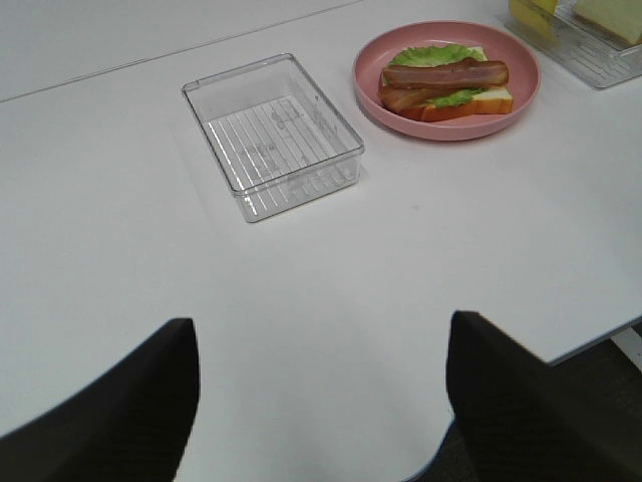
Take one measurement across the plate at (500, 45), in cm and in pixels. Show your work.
Actual size ≈ 20.5 cm
Opposite edges: (353, 80), (540, 80)
Apparent size = 540 - 353 = 187 px
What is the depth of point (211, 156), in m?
0.544
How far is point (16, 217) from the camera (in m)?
0.500
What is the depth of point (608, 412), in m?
0.076
